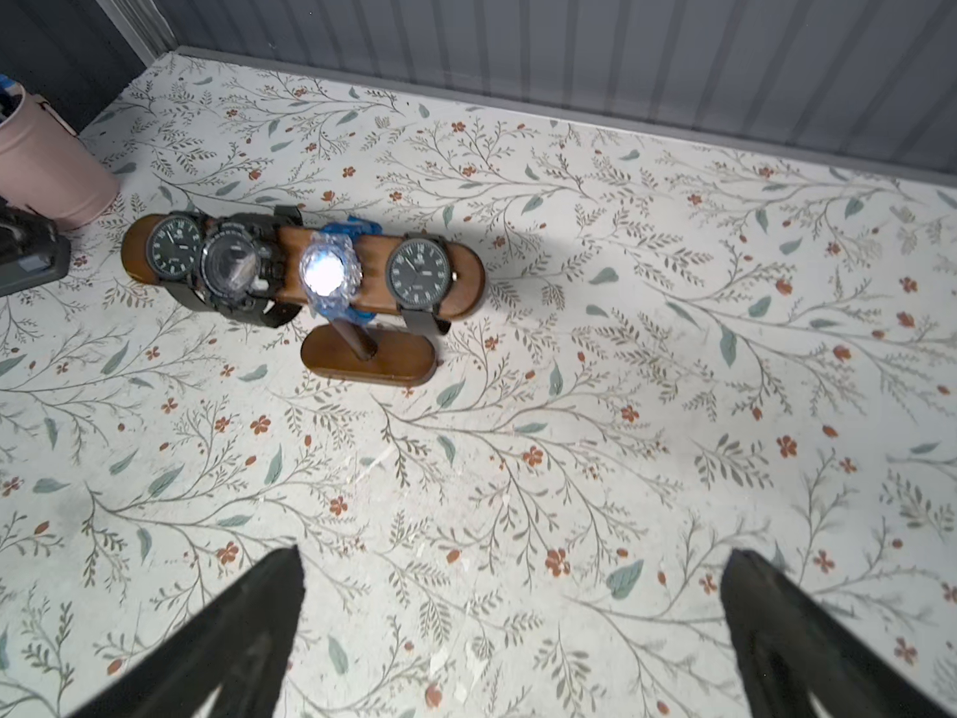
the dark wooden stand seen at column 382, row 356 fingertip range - 32.9 centimetres.
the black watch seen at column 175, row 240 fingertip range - 31.3 centimetres.
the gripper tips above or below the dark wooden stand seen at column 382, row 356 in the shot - Below.
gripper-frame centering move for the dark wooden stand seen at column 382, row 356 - Left 12.6 centimetres, down 11.3 centimetres.
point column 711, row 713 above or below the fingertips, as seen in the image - Below.
